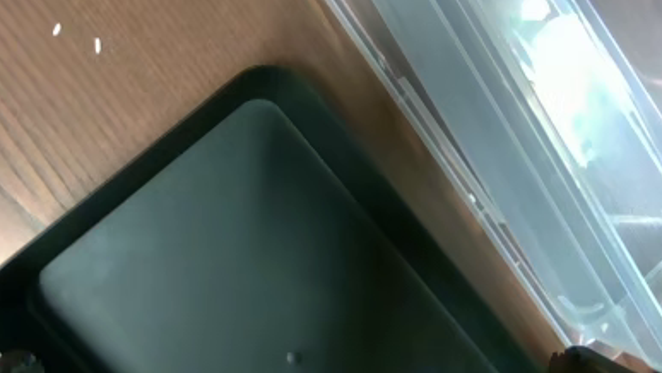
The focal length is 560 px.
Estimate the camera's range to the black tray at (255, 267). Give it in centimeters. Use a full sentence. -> The range from the camera to the black tray at (255, 267) is 30.1 centimeters.
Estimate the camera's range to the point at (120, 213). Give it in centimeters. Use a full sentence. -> The range from the camera to the point at (120, 213) is 28.3 centimeters.
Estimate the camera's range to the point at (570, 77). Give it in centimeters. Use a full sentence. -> The range from the camera to the point at (570, 77) is 36.3 centimeters.
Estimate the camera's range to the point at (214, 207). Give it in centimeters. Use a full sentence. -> The range from the camera to the point at (214, 207) is 29.6 centimeters.
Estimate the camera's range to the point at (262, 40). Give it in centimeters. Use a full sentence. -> The range from the camera to the point at (262, 40) is 31.0 centimeters.
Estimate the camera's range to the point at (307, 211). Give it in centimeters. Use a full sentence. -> The range from the camera to the point at (307, 211) is 31.0 centimeters.
